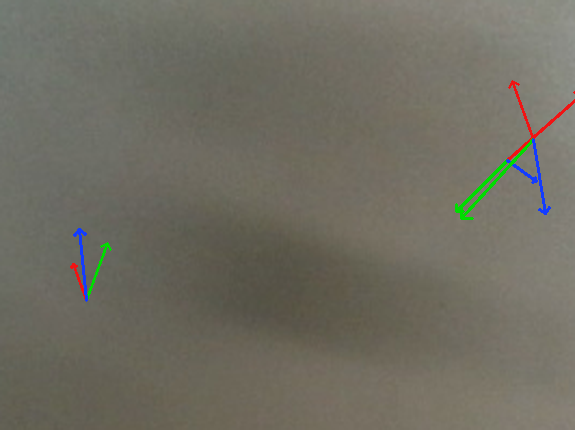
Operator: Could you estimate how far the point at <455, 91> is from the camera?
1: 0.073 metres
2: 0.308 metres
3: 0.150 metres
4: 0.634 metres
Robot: 2
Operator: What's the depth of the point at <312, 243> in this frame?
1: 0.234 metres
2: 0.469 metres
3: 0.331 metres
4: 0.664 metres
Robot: 3
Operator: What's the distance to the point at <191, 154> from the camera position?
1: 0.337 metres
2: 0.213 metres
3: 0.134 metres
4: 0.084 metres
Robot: 1
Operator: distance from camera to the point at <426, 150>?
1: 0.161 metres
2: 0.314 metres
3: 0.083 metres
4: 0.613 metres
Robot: 2
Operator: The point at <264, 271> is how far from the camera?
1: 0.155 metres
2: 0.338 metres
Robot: 2
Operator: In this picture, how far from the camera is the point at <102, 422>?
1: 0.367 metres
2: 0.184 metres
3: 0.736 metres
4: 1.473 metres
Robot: 1
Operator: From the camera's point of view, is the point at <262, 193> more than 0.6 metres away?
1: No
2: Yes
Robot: 1
